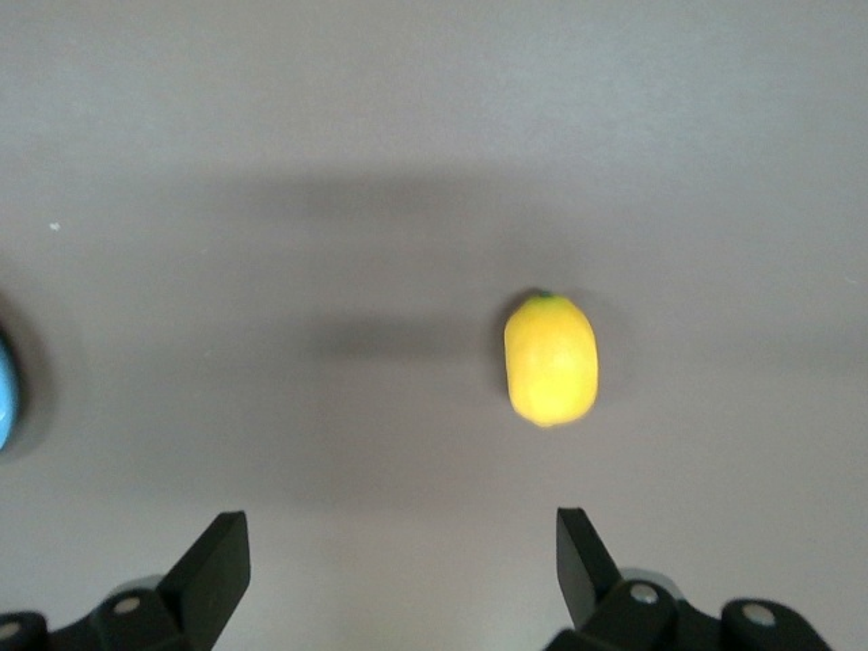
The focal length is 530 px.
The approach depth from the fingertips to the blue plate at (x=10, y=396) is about 266 millimeters.
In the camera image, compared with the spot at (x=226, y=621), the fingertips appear higher.
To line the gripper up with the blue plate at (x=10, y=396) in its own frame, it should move 339 millimeters left and 28 millimeters down.
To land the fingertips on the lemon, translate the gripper 81 millimeters right, 30 millimeters up and 162 millimeters forward.
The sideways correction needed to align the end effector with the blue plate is 339 millimeters left.
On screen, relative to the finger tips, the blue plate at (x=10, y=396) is higher.
